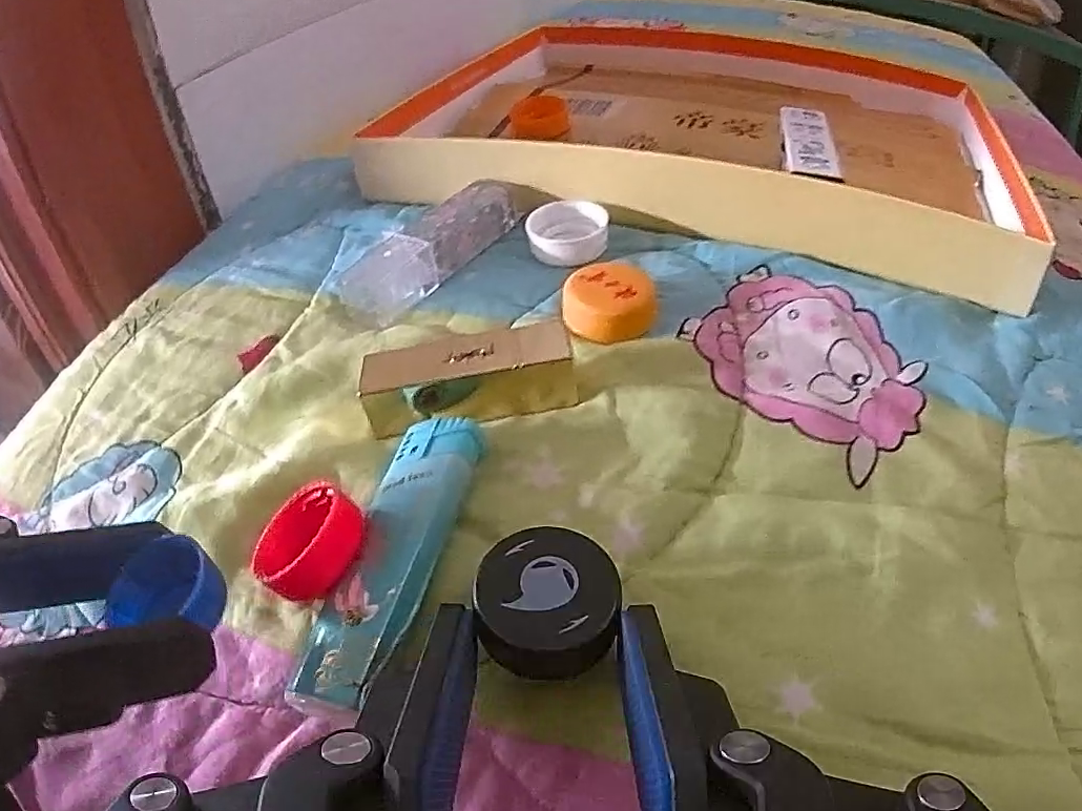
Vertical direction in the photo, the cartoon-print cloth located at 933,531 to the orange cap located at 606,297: up.
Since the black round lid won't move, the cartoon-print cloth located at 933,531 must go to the left in the image to meet it.
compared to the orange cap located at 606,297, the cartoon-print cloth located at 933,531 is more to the right in this shot.
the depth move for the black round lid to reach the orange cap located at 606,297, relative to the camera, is farther
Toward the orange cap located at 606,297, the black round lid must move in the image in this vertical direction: up.
